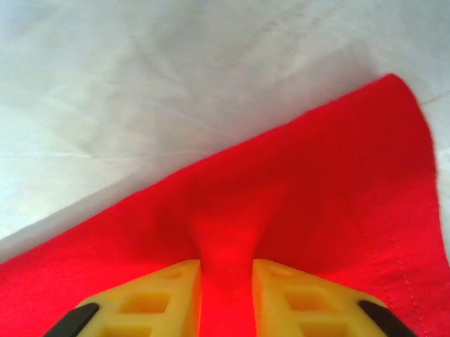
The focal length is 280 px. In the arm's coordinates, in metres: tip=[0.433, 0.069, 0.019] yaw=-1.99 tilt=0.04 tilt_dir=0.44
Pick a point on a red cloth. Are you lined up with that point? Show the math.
Red cloth: at (328, 196)
Going straight down, the gripper lands at: (226, 273)
Offset right in the picture ≈ 0.030 m
Offset up in the picture ≈ 0.030 m
Picture right, in the arm's axes = (cos(yaw), sin(yaw)) = (cos(-1.99), sin(-1.99)) = (-0.407, -0.913)
Picture up, in the arm's axes = (-sin(yaw), cos(yaw)) = (0.913, -0.407)
Move = offset right * picture right + offset up * picture up = 0.030 * (-0.407, -0.913) + 0.030 * (0.913, -0.407) = (0.015, -0.040) m
Target = tip + move = (0.433, 0.069) + (0.015, -0.040) = (0.448, 0.029) m
Length of the move = sqrt(0.015^2 + (-0.040)^2) = 0.043 m
Lined up (within 0.02 m)? 0.043 >= 0.02, so no
